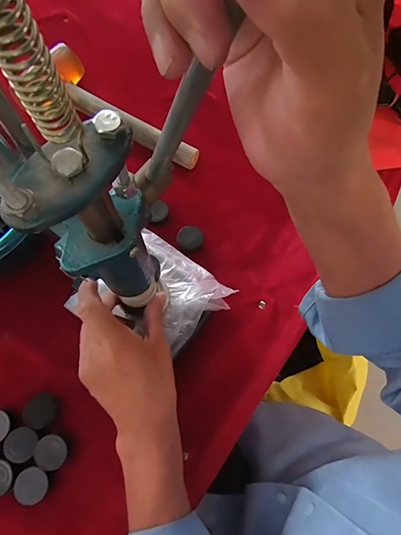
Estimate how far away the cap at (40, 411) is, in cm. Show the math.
Edge pixels: (41, 392), (41, 429)
Physical span ≈ 3.9 cm
Apparent span = 429 - 392 = 37 px
Focal length ≈ 340 px
Depth = focal length × physical span / apparent span = 340 × 3.9 / 37 = 35.8 cm
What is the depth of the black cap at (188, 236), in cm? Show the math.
Edge pixels: (176, 238), (203, 238)
Physical span ≈ 3.6 cm
Apparent span = 203 - 176 = 27 px
Depth = focal length × physical span / apparent span = 340 × 3.6 / 27 = 45.3 cm
